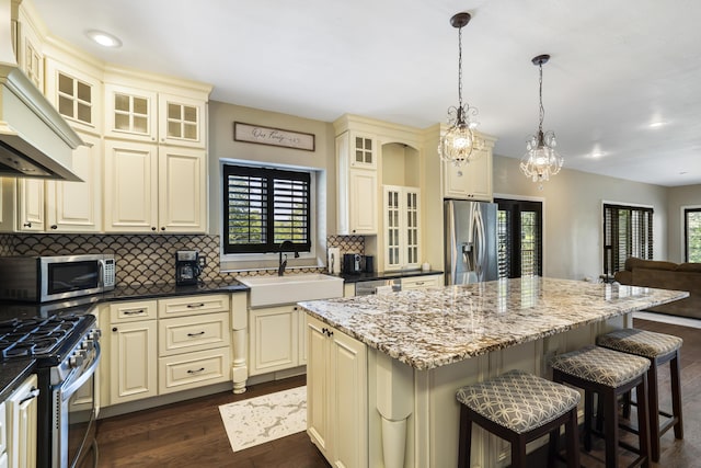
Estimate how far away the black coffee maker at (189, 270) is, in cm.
298.2
